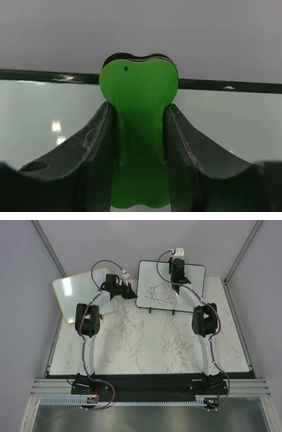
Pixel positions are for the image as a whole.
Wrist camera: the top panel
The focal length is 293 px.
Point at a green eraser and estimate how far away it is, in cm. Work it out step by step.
Pixel: (138, 106)
Endpoints: (138, 57), (138, 204)
Span in the image = 204 - 57 = 147 px
Actual span ≈ 7.2 cm
Depth = focal length * actual span / span in the image = 293 * 7.2 / 147 = 14.4 cm
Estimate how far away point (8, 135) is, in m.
0.161
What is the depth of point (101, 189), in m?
0.086
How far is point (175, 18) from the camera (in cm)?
24.9
